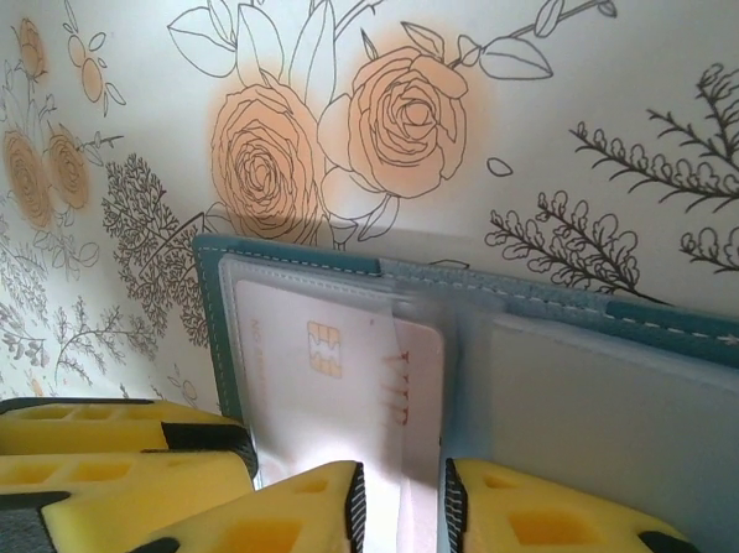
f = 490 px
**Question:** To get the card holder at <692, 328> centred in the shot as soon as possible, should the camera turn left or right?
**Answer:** right

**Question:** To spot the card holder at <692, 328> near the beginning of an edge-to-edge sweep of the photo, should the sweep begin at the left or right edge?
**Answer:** right

